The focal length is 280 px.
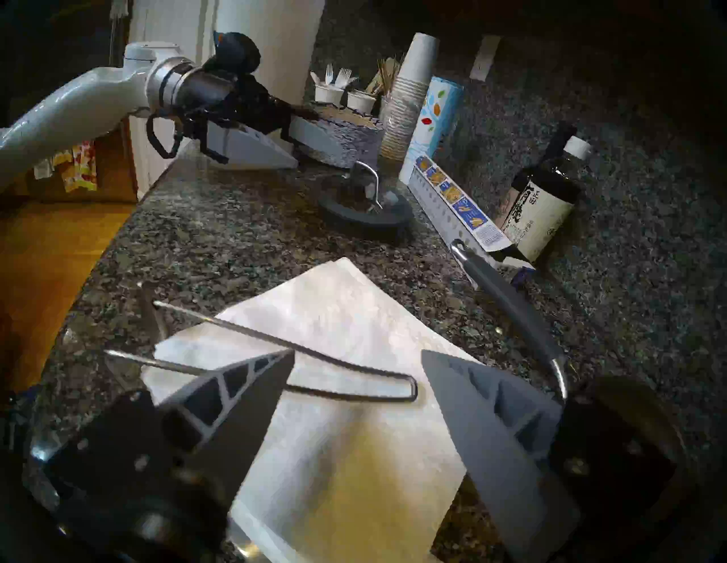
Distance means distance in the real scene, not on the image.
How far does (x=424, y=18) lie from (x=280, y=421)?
1198mm

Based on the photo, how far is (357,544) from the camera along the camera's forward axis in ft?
0.329

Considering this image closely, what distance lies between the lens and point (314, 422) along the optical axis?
0.460 ft

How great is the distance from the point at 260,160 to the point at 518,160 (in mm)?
497

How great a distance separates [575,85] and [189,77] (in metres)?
0.559

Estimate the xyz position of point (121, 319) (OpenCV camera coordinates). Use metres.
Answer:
(-0.194, 0.033, 0.200)

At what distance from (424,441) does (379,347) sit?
0.066 meters

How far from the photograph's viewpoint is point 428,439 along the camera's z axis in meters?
0.148

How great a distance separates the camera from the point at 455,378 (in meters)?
0.087

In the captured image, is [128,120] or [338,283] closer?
[338,283]

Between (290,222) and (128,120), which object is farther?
(128,120)

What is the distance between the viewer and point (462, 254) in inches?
10.90

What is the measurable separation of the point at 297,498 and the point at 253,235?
282 mm

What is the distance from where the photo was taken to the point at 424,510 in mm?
119

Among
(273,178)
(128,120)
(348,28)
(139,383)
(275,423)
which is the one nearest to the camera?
(275,423)

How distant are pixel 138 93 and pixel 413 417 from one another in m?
0.439

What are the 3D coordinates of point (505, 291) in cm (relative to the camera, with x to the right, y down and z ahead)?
(13.8, 1.1, 25.2)

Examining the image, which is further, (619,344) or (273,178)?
(273,178)

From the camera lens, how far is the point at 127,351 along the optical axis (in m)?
0.183

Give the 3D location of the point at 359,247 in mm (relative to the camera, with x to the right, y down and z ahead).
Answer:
(1, -42, 362)

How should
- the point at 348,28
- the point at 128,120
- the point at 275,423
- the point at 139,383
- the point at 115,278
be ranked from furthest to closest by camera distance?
the point at 128,120 → the point at 348,28 → the point at 115,278 → the point at 139,383 → the point at 275,423

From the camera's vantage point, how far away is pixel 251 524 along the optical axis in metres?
0.101

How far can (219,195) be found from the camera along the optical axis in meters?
0.377
